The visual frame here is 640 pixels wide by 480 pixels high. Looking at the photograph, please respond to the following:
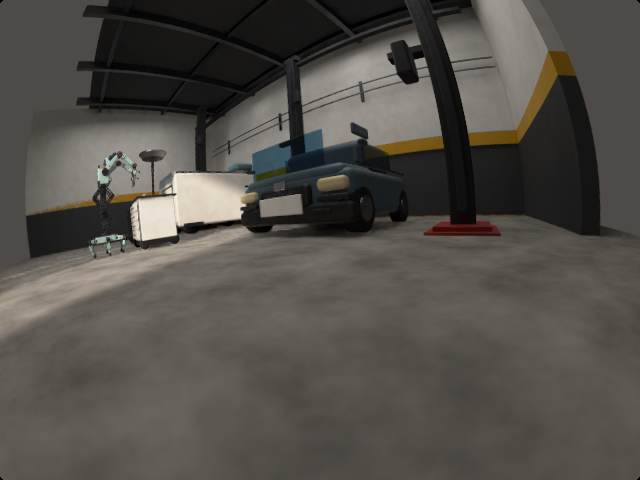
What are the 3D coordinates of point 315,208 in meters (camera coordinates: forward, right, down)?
(2.541, -0.048, -0.336)

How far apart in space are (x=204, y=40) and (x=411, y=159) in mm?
6211

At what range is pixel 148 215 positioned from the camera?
112.24 inches

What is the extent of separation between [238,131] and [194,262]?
8.68 m

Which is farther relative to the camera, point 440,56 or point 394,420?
point 440,56

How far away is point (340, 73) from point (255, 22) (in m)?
2.75

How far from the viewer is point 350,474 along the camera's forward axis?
181 millimetres

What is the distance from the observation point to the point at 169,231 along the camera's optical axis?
3132 millimetres

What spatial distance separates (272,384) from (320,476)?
0.21 meters

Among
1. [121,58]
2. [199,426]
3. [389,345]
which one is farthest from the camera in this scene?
[121,58]

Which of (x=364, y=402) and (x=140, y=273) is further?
(x=140, y=273)

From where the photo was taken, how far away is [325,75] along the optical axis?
5860 millimetres

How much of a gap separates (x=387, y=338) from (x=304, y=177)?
2.38 meters

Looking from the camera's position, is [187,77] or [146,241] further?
[187,77]

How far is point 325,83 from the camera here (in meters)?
5.91

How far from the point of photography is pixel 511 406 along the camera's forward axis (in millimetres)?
212

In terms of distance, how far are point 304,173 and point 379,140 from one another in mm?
3529

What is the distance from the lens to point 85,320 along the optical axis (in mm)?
549

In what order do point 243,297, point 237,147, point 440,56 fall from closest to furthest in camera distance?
point 243,297 → point 440,56 → point 237,147

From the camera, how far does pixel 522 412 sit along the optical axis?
0.19m

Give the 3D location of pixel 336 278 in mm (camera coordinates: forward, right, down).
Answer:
(1005, 70, 163)

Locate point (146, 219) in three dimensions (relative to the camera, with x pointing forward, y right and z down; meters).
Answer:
(2.828, -2.506, -0.296)

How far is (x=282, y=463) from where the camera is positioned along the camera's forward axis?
0.663 ft
